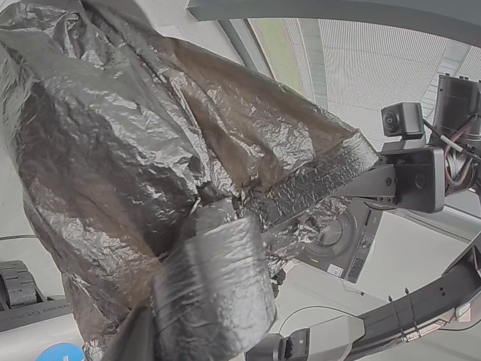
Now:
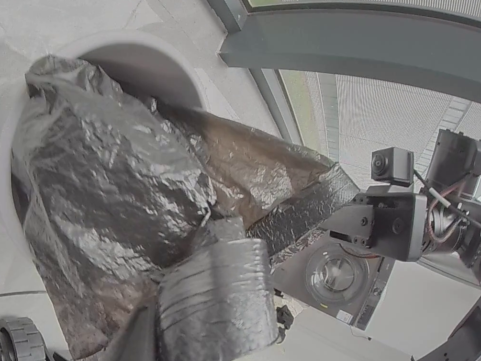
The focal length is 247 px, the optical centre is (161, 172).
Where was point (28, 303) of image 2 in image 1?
[19, 248]
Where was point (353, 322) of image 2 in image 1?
[344, 276]
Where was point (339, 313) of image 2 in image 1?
[329, 267]
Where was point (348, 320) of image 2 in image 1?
[338, 273]
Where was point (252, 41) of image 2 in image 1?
out of view
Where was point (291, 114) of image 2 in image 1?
[268, 69]
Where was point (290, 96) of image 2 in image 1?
[265, 51]
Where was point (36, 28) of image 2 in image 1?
out of view
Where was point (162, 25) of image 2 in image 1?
out of view
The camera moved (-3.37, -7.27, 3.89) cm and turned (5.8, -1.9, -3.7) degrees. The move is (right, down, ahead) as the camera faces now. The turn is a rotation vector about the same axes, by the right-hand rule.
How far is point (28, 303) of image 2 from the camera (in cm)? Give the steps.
Match in image 1: (19, 248)
Lens distortion: too large to triangulate
Estimated depth ≈ 42.4 cm
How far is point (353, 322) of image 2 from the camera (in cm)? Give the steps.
Match in image 1: (344, 276)
Lens distortion: too large to triangulate
Estimated depth ≈ 128.2 cm
